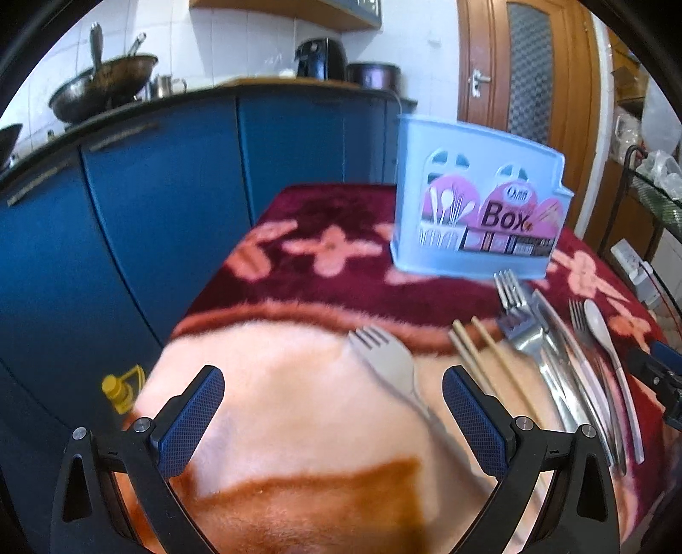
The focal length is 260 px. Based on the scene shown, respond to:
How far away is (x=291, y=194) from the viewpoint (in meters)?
0.428

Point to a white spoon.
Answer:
(605,336)

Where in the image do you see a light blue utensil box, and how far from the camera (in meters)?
[473,200], 0.188 meters

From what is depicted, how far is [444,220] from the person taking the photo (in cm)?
20.6

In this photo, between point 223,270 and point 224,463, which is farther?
point 223,270

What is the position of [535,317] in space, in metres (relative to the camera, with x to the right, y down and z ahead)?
(0.164, 0.021, 0.170)

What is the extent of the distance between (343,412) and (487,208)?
19.3 centimetres

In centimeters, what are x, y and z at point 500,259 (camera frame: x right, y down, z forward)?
(16.2, -3.2, 22.1)

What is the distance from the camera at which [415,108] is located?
4.164 ft

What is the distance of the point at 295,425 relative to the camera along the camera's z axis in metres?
0.120

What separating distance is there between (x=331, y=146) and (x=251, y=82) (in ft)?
1.422

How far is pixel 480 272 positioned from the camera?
0.759 feet

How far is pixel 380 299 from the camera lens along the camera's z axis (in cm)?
20.0

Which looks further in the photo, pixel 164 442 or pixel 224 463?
pixel 224 463

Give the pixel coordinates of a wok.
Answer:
(102,85)

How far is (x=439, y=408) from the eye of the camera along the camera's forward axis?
12.5cm

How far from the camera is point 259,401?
0.425ft

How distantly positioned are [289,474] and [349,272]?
174mm

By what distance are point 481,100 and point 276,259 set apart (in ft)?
5.021

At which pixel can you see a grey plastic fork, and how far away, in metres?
[388,362], 0.150 metres

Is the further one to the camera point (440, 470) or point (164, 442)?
point (440, 470)
